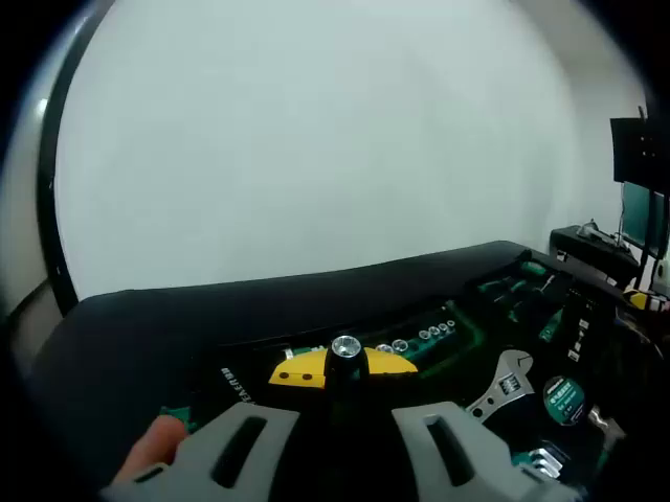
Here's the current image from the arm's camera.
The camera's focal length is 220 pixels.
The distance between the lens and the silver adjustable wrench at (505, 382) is eleven centimetres.
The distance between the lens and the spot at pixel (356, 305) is twenty-five centimetres.
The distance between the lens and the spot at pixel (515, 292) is twenty-four centimetres.
